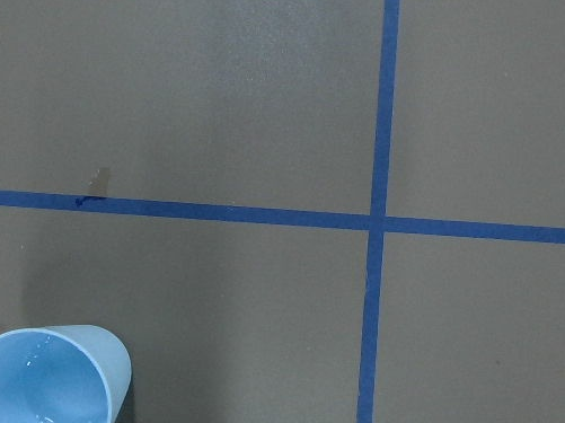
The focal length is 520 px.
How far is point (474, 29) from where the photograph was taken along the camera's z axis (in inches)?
13.57

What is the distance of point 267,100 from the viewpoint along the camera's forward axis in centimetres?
33.5

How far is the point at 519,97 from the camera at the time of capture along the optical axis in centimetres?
34.3

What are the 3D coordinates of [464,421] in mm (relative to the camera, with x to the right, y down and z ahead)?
(115, 133, 329)

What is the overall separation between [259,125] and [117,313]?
14.9 cm

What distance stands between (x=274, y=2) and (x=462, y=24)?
0.400 feet

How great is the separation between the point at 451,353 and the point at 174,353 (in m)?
0.176

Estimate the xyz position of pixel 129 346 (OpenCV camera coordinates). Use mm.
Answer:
(-97, 86, 322)

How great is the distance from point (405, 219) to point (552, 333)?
0.118 meters

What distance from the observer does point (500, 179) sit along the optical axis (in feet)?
1.114

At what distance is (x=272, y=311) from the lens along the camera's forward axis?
1.074ft

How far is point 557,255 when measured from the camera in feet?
1.110

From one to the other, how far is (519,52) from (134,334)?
0.305m

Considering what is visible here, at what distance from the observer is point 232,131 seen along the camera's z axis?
33.3 centimetres

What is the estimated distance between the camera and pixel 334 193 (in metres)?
0.334

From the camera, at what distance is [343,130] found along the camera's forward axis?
1.104ft

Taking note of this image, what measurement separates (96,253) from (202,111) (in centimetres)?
11.3

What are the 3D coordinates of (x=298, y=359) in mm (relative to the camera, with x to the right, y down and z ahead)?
(10, 94, 326)
